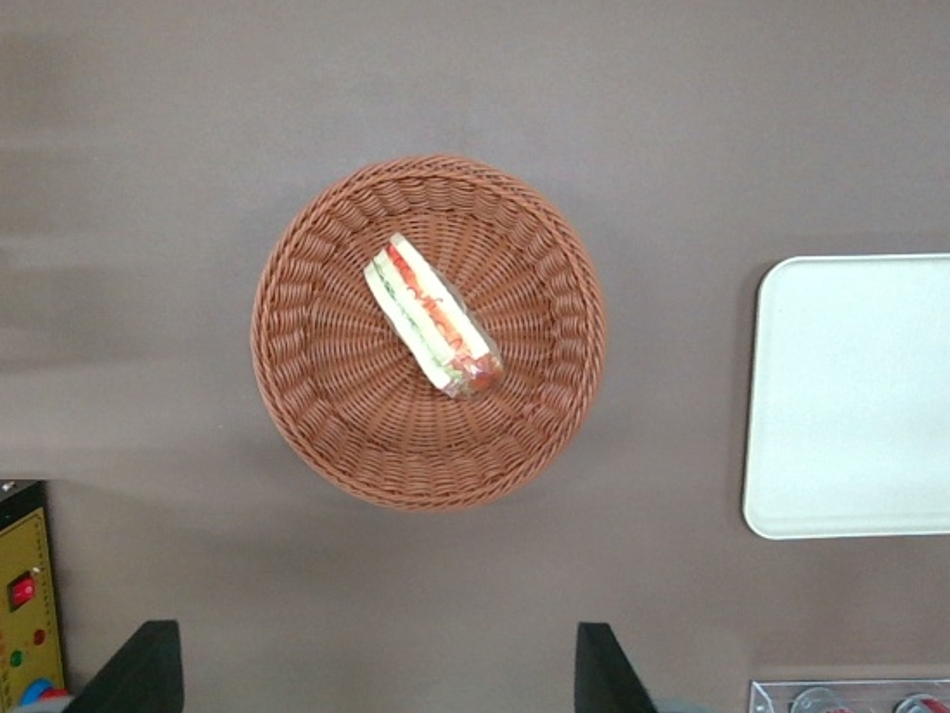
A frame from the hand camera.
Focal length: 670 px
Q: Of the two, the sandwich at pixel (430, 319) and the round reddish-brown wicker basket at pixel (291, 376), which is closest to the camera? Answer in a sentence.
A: Of the sandwich at pixel (430, 319) and the round reddish-brown wicker basket at pixel (291, 376), the lower depth value goes to the sandwich.
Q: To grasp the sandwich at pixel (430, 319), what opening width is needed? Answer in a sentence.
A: The span of the sandwich at pixel (430, 319) from edge to edge is 5.2 cm.
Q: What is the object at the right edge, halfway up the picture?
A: It is a pale, flat tray.
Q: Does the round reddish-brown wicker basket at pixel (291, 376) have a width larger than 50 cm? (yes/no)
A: no
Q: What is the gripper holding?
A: Nothing.
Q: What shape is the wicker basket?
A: The wicker basket is round.
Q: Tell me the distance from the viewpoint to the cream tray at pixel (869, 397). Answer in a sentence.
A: Seen from the camera, the cream tray at pixel (869, 397) lies at a depth of 62.3 cm.
